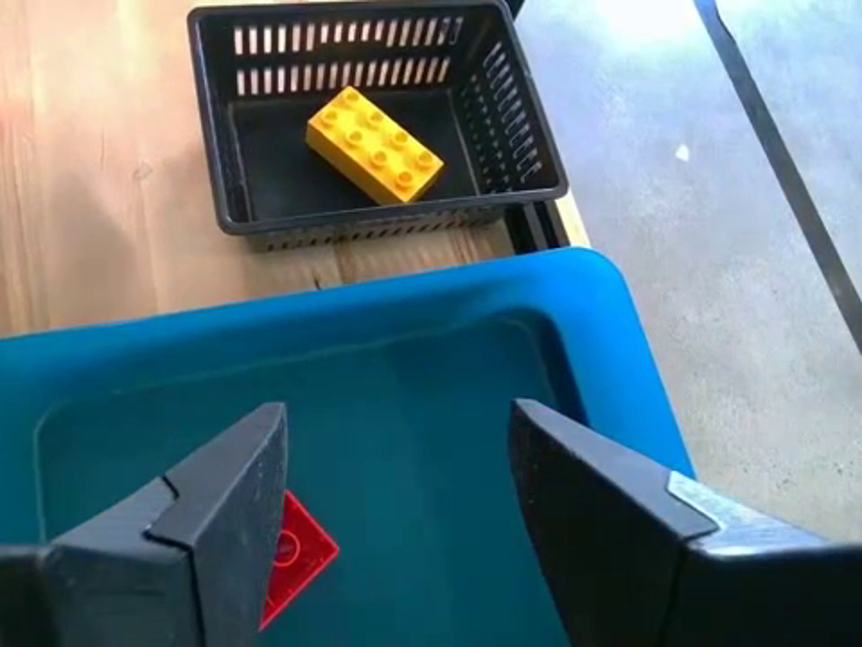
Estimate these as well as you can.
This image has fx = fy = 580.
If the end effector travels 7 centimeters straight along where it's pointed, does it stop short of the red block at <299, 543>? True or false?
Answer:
True
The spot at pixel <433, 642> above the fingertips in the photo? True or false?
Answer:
False
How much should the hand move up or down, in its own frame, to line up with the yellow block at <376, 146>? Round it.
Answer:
Up 4 centimeters
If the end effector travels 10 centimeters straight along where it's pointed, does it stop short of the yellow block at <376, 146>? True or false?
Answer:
True
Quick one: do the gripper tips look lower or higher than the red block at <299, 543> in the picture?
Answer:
Higher
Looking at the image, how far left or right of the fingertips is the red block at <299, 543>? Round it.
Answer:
Left 3 centimeters
